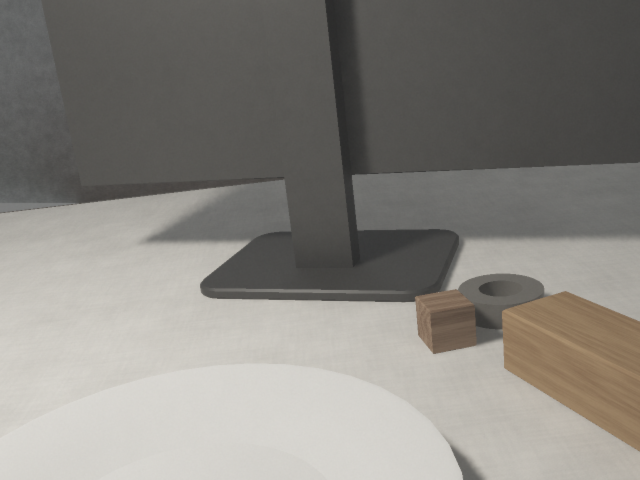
Operator: How much distance lies between the monitor at (342, 113) and the point at (621, 245), point to point (inches)?
Robot: 11.0 inches
Operator: Given the point at (621, 245) and the cube at (446, 321), return the one closer to the camera.
Robot: the cube at (446, 321)
Operator: Find the depth of the monitor at (342, 113). I need it in inches.
Robot: 24.0 inches
Operator: the depth at the point at (405, 120) (inches)?
Robot: 23.9 inches
Operator: Pick the nearer of the point at (581, 405) and the point at (571, 81).
Robot: the point at (581, 405)
Operator: Tell me how far into the scene the point at (355, 167) sits, measured from the camera. I need it in inches.
Robot: 24.9 inches
Operator: What distance is the point at (426, 66) from the camera at (inches)?
Robot: 23.1 inches
Operator: What is the distance between the camera and the point at (111, 203) (inches)?
Robot: 41.7 inches
